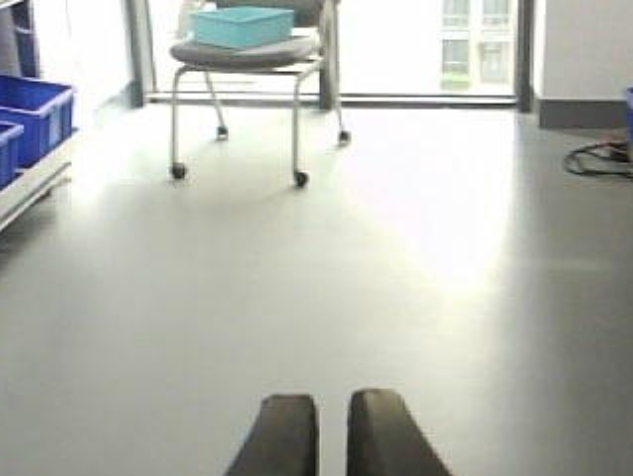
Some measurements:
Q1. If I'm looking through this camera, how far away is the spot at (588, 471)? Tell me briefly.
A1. 5.7 ft or so.

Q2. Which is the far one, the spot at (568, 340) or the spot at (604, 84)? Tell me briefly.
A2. The spot at (604, 84), by depth.

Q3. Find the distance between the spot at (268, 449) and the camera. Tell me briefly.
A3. 0.3 ft, roughly.

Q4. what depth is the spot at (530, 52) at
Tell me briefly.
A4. It's about 13.2 ft away.

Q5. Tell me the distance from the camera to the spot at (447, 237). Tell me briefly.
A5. The spot at (447, 237) sits about 9.2 ft away.

